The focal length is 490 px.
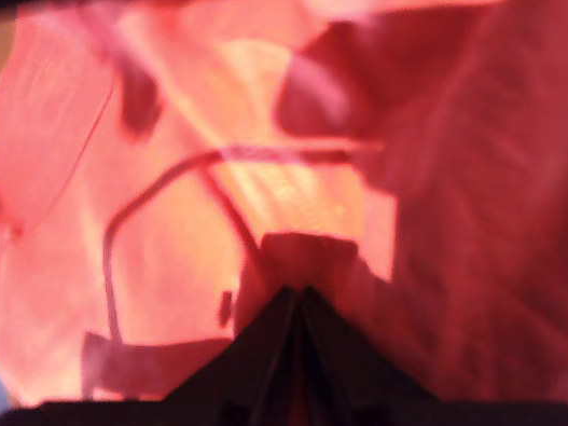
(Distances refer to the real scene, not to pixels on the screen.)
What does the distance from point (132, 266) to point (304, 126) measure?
2.75 inches

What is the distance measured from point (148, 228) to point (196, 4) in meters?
0.065

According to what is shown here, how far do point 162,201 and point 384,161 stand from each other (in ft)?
0.216

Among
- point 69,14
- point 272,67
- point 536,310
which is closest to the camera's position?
point 536,310

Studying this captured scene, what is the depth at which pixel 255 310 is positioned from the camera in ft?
0.434

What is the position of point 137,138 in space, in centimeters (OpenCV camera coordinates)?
(-4.4, -2.2, 14.6)

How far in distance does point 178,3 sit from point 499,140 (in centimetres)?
9.3

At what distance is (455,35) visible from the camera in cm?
10.8

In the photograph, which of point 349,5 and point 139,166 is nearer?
point 349,5

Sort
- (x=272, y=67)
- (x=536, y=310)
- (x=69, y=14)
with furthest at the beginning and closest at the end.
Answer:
(x=69, y=14)
(x=272, y=67)
(x=536, y=310)

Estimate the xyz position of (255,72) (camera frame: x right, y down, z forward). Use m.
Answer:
(-0.007, -0.037, 0.128)

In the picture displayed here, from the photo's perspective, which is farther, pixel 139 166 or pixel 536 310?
pixel 139 166

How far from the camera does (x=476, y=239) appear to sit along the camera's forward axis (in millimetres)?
108

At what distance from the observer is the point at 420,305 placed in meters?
0.112

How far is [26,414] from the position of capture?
0.187ft

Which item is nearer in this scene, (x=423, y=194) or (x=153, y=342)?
(x=423, y=194)

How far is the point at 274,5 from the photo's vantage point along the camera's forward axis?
125 millimetres

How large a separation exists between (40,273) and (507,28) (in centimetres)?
15.8

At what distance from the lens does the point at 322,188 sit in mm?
122

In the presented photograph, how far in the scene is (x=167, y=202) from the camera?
14.3 cm

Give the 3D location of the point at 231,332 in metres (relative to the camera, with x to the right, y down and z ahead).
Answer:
(-0.015, 0.033, 0.136)

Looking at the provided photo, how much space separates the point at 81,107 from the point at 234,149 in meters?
0.059

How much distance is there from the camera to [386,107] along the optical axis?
11.6cm
